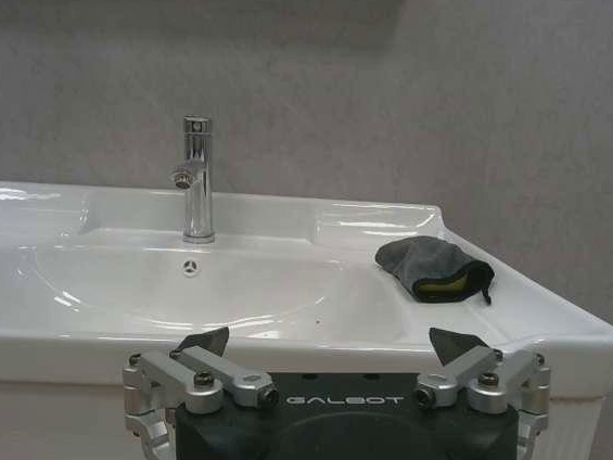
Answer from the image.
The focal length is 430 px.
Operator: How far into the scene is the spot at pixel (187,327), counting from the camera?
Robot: Approximately 0.619 meters
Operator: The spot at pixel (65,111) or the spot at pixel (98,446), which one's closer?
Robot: The spot at pixel (98,446)
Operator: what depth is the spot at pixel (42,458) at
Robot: Approximately 0.320 meters
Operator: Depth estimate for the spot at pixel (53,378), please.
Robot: Approximately 0.297 meters
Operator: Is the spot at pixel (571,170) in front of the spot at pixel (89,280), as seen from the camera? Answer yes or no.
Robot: No
